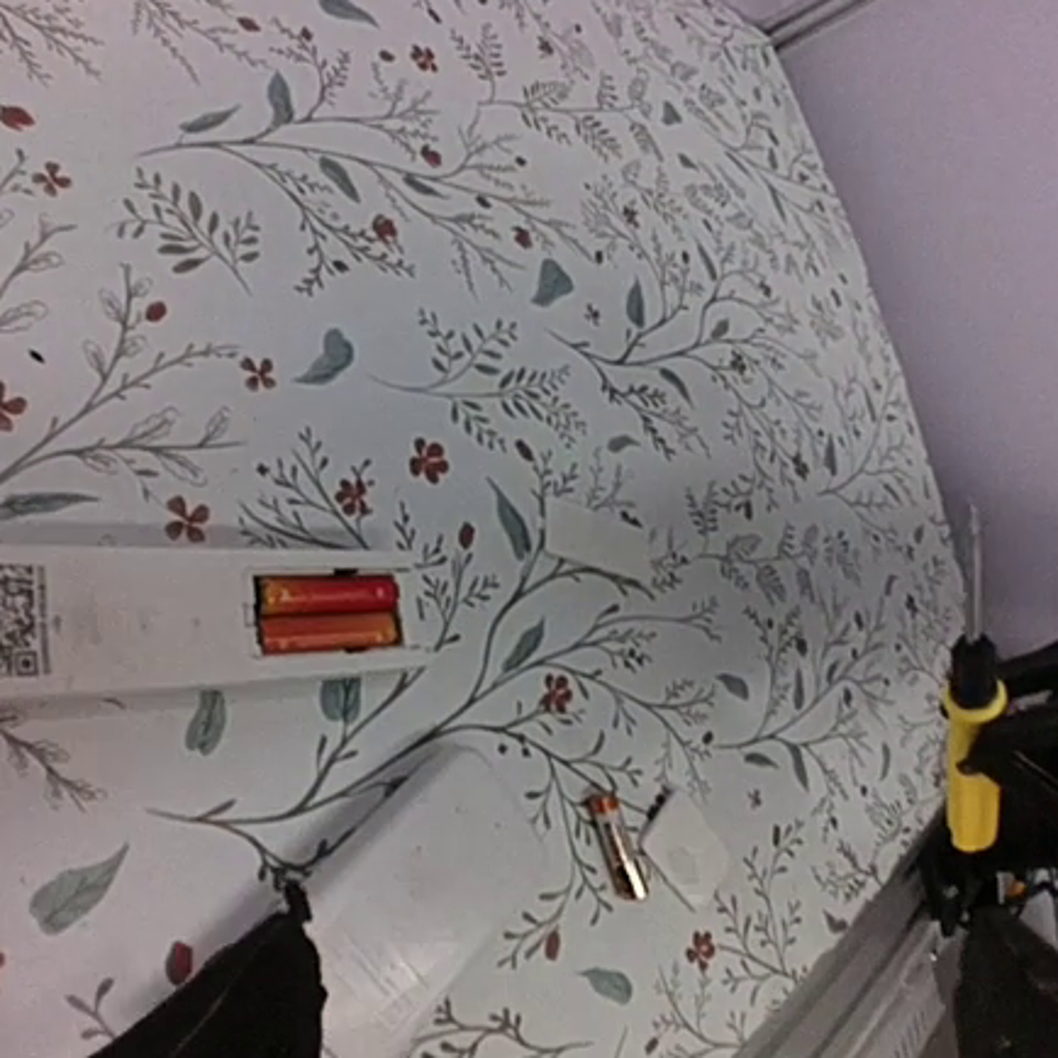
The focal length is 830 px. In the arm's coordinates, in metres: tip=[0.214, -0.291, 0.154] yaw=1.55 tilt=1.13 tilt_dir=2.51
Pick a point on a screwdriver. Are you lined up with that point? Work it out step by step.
Screwdriver: at (976, 693)
Where the gripper would land if lowered vertically: (194, 886)
Gap right in the image ≈ 0.148 m
Gap up in the image ≈ 0.056 m
Image right, in the arm's axes = (cos(yaw), sin(yaw)) = (cos(1.55), sin(1.55)) = (0.021, 1.000)
Image up, in the arm's axes = (-sin(yaw), cos(yaw)) = (-1.000, 0.021)
Move = gap right × image right + gap up × image up = 0.148 × (0.021, 1.000) + 0.056 × (-1.000, 0.021) = (-0.053, 0.149) m
Goal = tip + move = (0.214, -0.291) + (-0.053, 0.149) = (0.161, -0.142) m
Distance to move = √((-0.053)² + 0.149²) = 0.158 m
Lined up (within 0.02 m)? 0.158 ≥ 0.02, so no
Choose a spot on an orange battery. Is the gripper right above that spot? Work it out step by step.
Orange battery: at (284, 596)
Where the gripper would land if lowered vertically: (194, 886)
Gap right in the image ≈ 0.009 m
Gap up in the image ≈ 0.078 m
Image right, in the arm's axes = (cos(yaw), sin(yaw)) = (cos(1.55), sin(1.55)) = (0.021, 1.000)
Image up, in the arm's axes = (-sin(yaw), cos(yaw)) = (-1.000, 0.021)
Move = gap right × image right + gap up × image up = 0.009 × (0.021, 1.000) + 0.078 × (-1.000, 0.021) = (-0.078, 0.011) m
Goal = tip + move = (0.214, -0.291) + (-0.078, 0.011) = (0.136, -0.280) m
Distance to move = √((-0.078)² + 0.011²) = 0.079 m
Lined up (within 0.02 m)? 0.079 ≥ 0.02, so no
